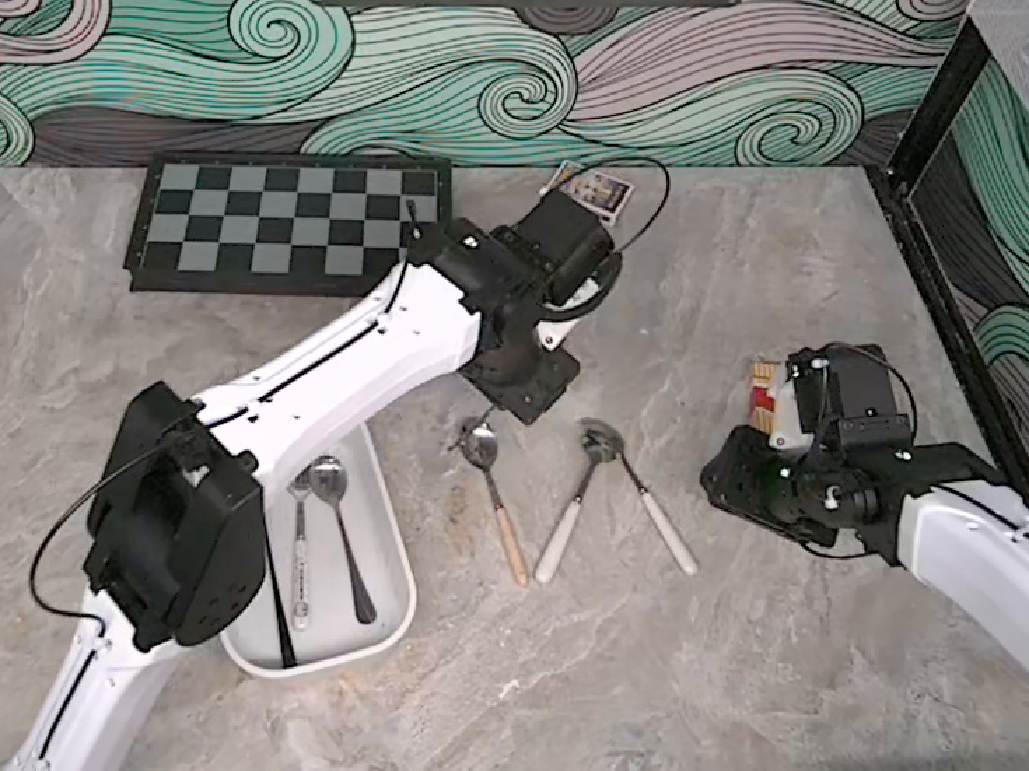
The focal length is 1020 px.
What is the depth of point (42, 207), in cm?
120.3
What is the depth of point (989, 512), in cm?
57.7
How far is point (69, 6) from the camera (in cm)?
110.8
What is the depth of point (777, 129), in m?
1.243
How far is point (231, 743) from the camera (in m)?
0.821
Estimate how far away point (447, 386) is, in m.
1.046
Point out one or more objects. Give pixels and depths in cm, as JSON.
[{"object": "wooden handle steel spoon", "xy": [479, 441], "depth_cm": 97.3}]
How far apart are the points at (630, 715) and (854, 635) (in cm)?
21.3
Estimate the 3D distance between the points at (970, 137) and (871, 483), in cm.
69.0
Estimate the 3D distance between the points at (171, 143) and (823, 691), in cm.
88.7
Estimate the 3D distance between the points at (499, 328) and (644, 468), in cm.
41.2
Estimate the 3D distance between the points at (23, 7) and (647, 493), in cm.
82.1
